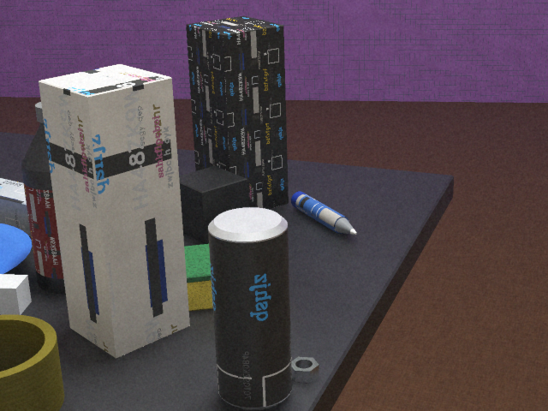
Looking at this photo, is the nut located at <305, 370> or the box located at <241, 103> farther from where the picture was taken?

the box

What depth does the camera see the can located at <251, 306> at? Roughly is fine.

roughly 60 centimetres

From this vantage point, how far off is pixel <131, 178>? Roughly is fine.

roughly 67 centimetres

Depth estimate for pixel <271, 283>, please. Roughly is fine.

roughly 60 centimetres

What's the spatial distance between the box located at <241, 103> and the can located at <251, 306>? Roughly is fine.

roughly 37 centimetres

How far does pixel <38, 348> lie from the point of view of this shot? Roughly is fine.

roughly 66 centimetres

